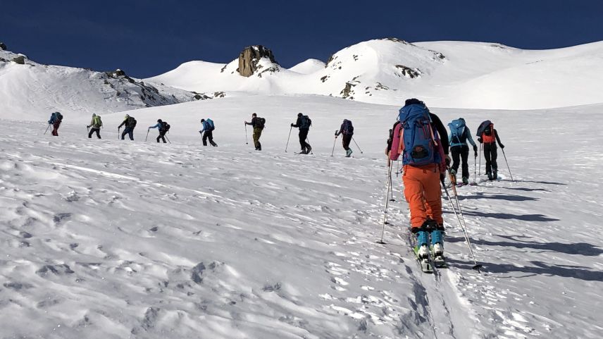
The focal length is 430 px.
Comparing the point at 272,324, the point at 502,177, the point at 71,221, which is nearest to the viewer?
the point at 272,324

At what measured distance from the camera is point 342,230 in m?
5.86

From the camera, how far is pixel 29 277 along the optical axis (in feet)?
9.86

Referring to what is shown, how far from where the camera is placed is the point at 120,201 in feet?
17.8

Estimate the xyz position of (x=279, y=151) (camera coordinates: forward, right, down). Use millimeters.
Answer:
(20578, -1062, -877)

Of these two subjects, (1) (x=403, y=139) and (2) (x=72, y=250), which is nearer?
(2) (x=72, y=250)

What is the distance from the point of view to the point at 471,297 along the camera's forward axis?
4.01 metres

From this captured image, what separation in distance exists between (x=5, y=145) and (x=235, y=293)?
8.46 metres

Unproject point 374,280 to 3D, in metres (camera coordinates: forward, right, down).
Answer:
(4.08, 0.69, 1.06)

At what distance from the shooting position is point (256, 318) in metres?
3.00

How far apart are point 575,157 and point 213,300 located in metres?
20.3

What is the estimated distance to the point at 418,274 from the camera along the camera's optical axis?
449 cm

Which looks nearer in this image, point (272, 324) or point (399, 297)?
point (272, 324)

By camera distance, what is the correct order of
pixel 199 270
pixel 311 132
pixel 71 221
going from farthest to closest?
pixel 311 132 > pixel 71 221 > pixel 199 270

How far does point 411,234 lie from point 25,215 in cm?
469

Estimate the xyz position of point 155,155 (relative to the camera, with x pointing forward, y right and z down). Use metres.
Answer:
(10.91, -3.71, -0.36)

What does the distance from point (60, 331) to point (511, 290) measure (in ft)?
13.1

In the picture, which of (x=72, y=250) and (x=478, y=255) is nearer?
(x=72, y=250)

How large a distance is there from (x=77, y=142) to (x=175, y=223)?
9.30 meters

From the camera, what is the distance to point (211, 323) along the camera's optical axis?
9.27 ft

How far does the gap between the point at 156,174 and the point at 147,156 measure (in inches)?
111

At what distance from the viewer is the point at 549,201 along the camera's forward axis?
33.0 ft

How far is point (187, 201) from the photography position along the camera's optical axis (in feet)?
19.9
